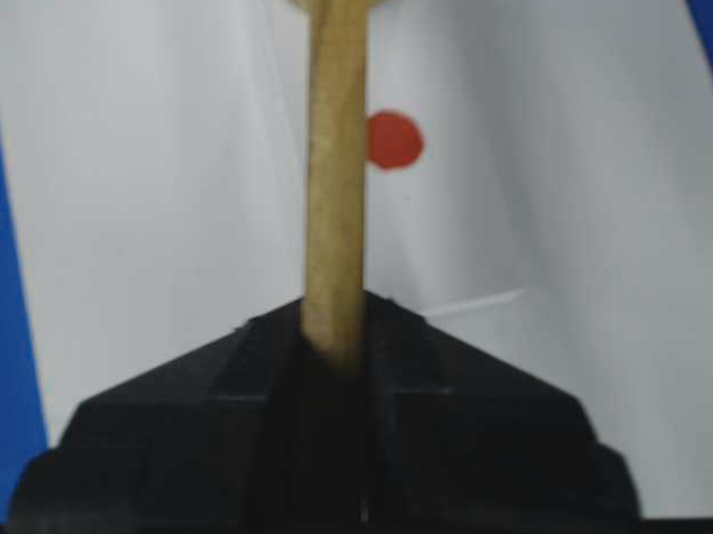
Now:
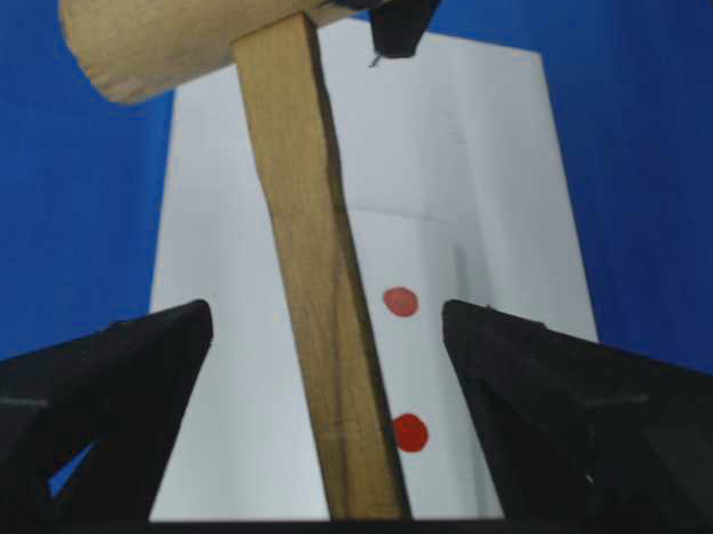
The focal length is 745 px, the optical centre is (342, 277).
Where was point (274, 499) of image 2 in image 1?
[187, 115]
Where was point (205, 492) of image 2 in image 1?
[97, 128]
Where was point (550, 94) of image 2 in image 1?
out of view
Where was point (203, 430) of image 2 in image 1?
[76, 58]
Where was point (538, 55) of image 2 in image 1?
out of view
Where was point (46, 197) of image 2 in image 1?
out of view
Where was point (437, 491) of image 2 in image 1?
[389, 44]
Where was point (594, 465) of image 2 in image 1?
on the gripper
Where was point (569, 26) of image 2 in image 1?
out of view
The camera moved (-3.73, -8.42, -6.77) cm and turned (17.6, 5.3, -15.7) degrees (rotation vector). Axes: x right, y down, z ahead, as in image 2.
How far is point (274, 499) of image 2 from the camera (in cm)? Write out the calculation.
Match in image 1: (187, 115)
Lens distortion: small
With the camera's turn undone = (187, 115) rotated by (-17.6, -5.3, 15.7) degrees = (138, 298)
Disparity in y = 298 - 499 = -201 px
Pixels from centre = 298 - 277 = 21 px
Depth = (focal length * move down - pixels from centre * move ahead) / disparity = (745 * (-8.42) - 21 * (-6.77)) / (-201) = (-6272.9 - (-142.17)) / (-201) = -6130.73 / (-201) = 30.5 cm
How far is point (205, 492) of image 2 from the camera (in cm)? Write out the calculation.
Match in image 1: (97, 128)
Lens distortion: small
With the camera's turn undone = (97, 128) rotated by (-17.6, -5.3, 15.7) degrees = (46, 285)
Disparity in y = 285 - 492 = -207 px
Pixels from centre = 285 - 277 = 8 px
Depth = (focal length * move down - pixels from centre * move ahead) / disparity = (745 * (-8.42) - 8 * (-6.77)) / (-207) = (-6272.9 - (-54.16)) / (-207) = -6218.74 / (-207) = 30.0 cm
